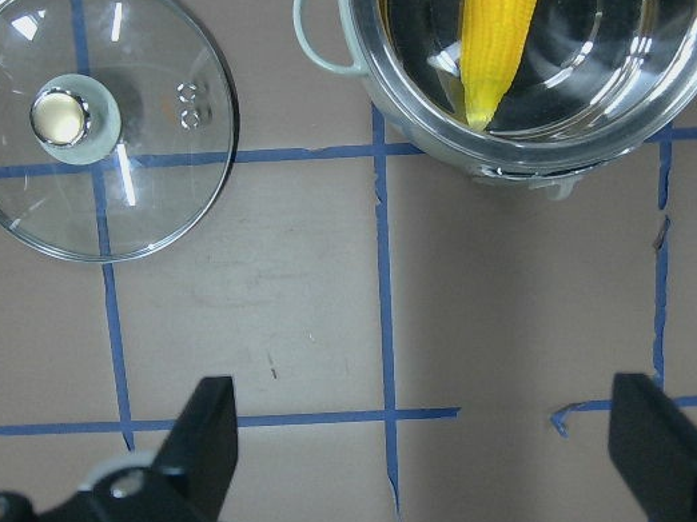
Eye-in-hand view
Okay, point column 530, row 184 versus point column 278, row 184: which one's closer to the camera? Point column 530, row 184.
From the camera, how far is point column 496, row 342, in mm? Approximately 552 mm.
For this photo, is point column 91, row 491 or point column 83, row 123 closer to the camera? Point column 91, row 491.
Give me the range from the camera to point column 293, row 293. Give it in mm. Approximately 552 mm.
Work out how far point column 124, row 131 is from the camera's viewpoint. Give it in mm. Approximately 530 mm.
how far away is point column 83, row 123 from point column 530, row 184
Give it in mm. Approximately 327 mm.
